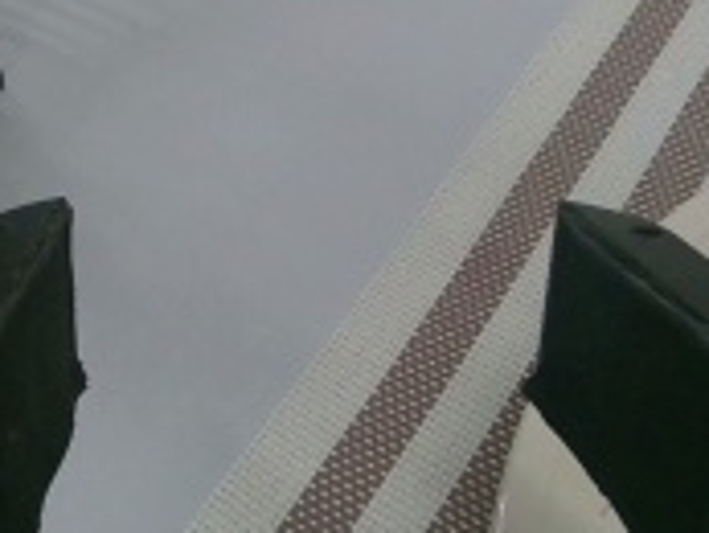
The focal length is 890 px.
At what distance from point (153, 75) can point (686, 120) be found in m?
0.135

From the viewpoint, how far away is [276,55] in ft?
0.789

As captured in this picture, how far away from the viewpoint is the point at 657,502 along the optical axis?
0.085m

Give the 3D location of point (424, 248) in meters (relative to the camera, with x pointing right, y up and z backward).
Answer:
(0.015, 0.004, -0.202)

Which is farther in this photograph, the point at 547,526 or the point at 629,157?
the point at 629,157

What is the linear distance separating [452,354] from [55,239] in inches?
4.41

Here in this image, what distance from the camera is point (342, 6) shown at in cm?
24.9

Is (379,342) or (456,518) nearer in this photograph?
(456,518)

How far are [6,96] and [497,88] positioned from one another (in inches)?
5.30

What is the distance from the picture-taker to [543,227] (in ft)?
0.667

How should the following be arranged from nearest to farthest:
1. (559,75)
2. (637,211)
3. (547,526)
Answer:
1. (547,526)
2. (637,211)
3. (559,75)

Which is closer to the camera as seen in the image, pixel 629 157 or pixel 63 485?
pixel 63 485

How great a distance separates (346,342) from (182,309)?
1.49 inches

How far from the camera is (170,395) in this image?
0.612ft

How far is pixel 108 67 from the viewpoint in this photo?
0.798 feet

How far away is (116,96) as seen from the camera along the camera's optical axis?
9.32 inches

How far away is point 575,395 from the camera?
0.325 feet

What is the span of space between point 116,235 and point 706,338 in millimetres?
158

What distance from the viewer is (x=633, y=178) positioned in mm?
209

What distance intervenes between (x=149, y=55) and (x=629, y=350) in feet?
0.620

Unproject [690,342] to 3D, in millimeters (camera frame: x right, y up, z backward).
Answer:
(28, -6, -80)

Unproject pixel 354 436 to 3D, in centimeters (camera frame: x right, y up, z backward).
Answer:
(-0.1, -3.3, -17.9)

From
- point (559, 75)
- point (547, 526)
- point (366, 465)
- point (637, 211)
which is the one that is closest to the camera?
point (547, 526)
